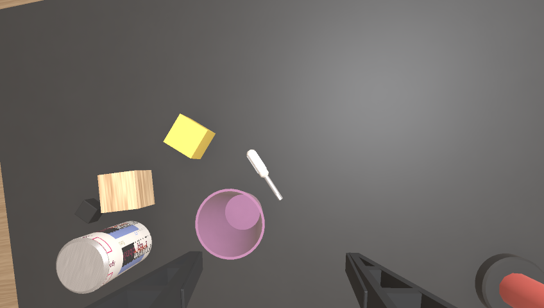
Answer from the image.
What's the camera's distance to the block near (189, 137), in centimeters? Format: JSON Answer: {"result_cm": 44.3}
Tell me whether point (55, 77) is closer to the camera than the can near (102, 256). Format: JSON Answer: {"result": false}
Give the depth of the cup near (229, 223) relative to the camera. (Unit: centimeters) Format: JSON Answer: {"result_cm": 47.7}
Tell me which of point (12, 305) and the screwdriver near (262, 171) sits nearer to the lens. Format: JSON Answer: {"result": "screwdriver near (262, 171)"}
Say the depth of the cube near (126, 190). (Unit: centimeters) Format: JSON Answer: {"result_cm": 43.8}
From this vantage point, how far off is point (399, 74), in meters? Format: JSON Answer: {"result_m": 0.474}
